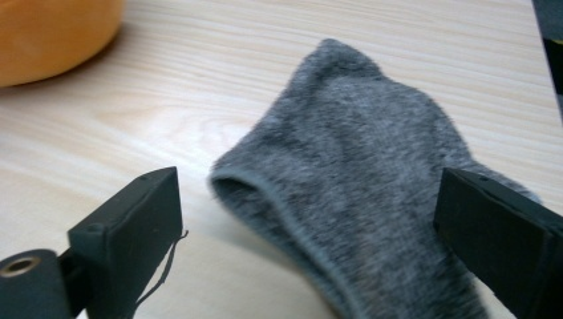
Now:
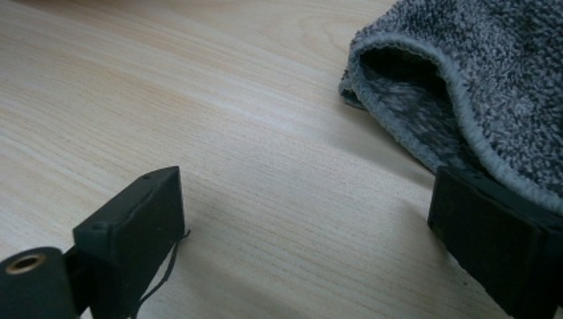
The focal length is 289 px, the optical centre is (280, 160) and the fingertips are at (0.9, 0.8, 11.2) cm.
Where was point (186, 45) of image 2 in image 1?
[107, 153]
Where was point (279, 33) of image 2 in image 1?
[183, 137]
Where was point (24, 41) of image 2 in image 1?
out of view
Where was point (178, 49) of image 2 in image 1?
[100, 157]
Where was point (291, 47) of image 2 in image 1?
[191, 149]
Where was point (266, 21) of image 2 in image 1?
[173, 126]
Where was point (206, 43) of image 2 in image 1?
[124, 150]
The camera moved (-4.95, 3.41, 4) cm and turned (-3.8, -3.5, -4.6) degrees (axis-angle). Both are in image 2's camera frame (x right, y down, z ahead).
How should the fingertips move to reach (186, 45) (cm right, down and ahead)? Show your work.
Same point in image 1: (107, 153)
Lens distortion: small
With the camera's turn undone = (107, 153) rotated by (3.8, 3.5, 4.6) degrees = (131, 122)
Disparity in y = 122 - 45 = 77 px
Pixels from centre = 122 - 160 = -38 px
Depth = (focal length * move down - pixels from centre * move ahead) / disparity = (289 * 3.41 - (-38) * 4) / 77 = (985.49 - (-152)) / 77 = 1137.49 / 77 = 14.8 cm
Right of the camera = (x - centre x) * depth / focal length = (186 - 280) * 14.8 / 289 = -4.8 cm
Down from the camera = (y - centre y) * depth / focal length = (45 - 160) * 14.8 / 289 = -5.9 cm
From the fingertips = (right, down, depth) - fingertips = (-4.8, -5.9, 14.8) - (0.9, 0.8, 11.2) = (-5.7, -6.7, 3.6) cm
Would closing now pinch that exact spot? no
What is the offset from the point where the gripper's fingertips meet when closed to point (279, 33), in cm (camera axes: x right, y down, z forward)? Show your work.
Same point in image 1: (183, 137)
Lens distortion: small
With the camera's turn undone = (183, 137) rotated by (3.8, 3.5, 4.6) degrees = (204, 111)
Disparity in y = 111 - 33 = 78 px
Pixels from centre = 111 - 160 = -49 px
Depth = (focal length * move down - pixels from centre * move ahead) / disparity = (289 * 3.41 - (-49) * 4) / 78 = (985.49 - (-196)) / 78 = 1181.49 / 78 = 15.1 cm
Right of the camera = (x - centre x) * depth / focal length = (279 - 280) * 15.1 / 289 = -0.1 cm
Down from the camera = (y - centre y) * depth / focal length = (33 - 160) * 15.1 / 289 = -6.6 cm
From the fingertips = (right, down, depth) - fingertips = (-0.1, -6.6, 15.1) - (0.9, 0.8, 11.2) = (-1.0, -7.4, 3.9) cm
Would closing now pinch that exact spot? no
